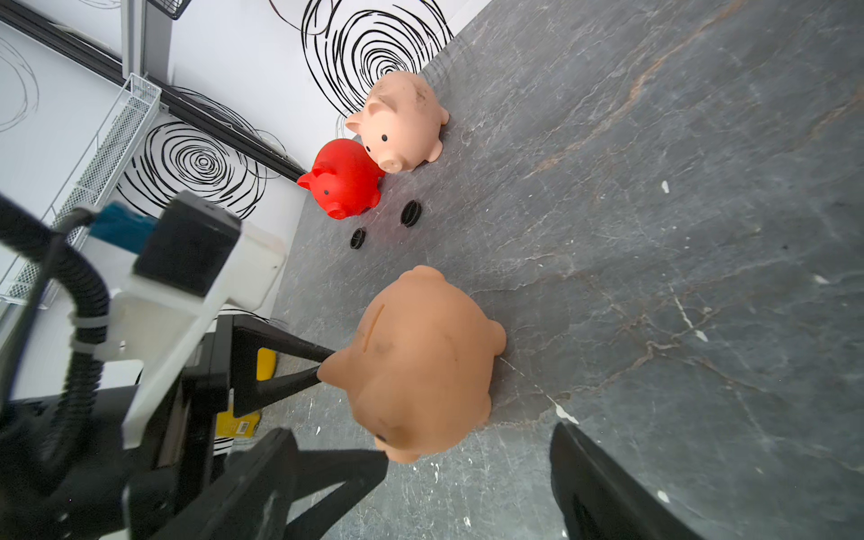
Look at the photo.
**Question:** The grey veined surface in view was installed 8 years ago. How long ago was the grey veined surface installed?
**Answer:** 8 years ago

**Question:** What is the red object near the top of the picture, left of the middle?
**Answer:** It is a red piggy bank.

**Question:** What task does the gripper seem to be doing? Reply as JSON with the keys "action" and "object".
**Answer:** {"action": "grasp", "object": "tan piggy bank"}

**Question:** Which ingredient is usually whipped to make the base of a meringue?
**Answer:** Egg whites

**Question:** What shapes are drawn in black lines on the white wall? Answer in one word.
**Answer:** Circles

**Question:** Quick check: fingertips to the peach-tan pig located at column 421, row 365, along the approach axis, how far, in inches? No need to be exact.
**Answer:** In the pointing direction, the distance still to close between the jaws and the peach-tan pig located at column 421, row 365 is 3 inches.

